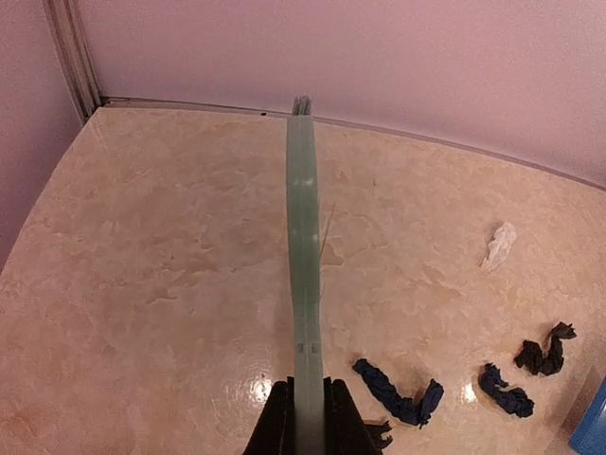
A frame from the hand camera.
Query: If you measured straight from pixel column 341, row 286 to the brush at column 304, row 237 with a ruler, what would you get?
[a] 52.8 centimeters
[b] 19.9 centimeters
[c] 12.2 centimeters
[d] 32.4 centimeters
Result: b
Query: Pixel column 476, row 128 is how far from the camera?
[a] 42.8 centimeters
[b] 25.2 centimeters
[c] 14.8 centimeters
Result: a
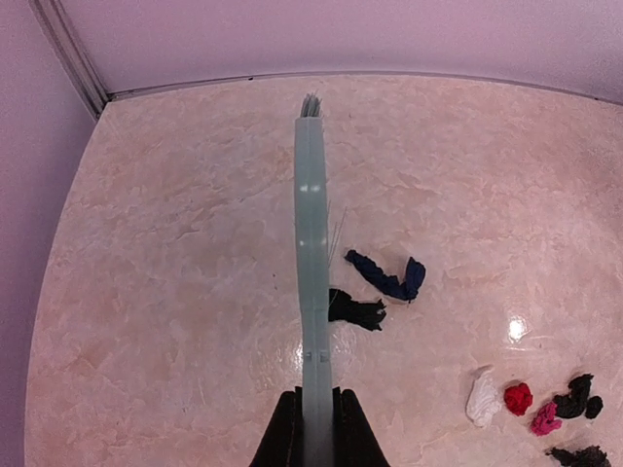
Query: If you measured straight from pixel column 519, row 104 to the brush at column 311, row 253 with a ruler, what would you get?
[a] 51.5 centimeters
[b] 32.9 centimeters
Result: a
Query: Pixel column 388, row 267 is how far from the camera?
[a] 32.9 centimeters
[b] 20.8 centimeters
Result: a
